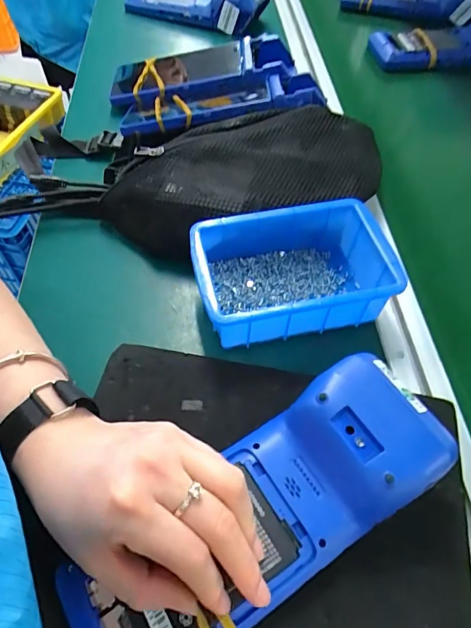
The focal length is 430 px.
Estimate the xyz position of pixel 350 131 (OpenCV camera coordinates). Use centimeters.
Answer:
(11.3, -17.9, 41.8)

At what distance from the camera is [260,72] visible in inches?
18.86

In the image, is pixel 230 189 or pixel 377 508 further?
pixel 230 189

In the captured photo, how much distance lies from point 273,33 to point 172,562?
1.861 ft

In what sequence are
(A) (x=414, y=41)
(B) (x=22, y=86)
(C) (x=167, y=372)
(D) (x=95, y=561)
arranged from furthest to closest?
(B) (x=22, y=86)
(A) (x=414, y=41)
(C) (x=167, y=372)
(D) (x=95, y=561)

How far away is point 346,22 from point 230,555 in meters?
0.83

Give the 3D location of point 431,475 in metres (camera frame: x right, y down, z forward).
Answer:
(0.107, 0.088, 0.239)

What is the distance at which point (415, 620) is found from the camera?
0.24 m

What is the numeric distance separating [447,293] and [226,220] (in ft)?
4.26

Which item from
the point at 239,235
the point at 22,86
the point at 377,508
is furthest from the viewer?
the point at 22,86

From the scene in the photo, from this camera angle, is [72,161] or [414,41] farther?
[414,41]

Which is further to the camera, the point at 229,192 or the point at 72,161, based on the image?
the point at 72,161

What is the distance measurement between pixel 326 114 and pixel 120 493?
15.05 inches

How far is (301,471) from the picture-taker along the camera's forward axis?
0.26 metres

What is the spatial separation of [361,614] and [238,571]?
0.269ft

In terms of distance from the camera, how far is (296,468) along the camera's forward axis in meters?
0.26

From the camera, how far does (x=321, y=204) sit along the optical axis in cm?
35.5

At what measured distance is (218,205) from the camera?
0.35 meters

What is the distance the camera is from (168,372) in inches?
12.43

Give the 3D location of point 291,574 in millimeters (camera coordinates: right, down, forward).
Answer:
(30, 138, 233)

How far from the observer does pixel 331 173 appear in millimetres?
391

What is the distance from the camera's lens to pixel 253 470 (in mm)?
261

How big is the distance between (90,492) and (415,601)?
0.19 metres
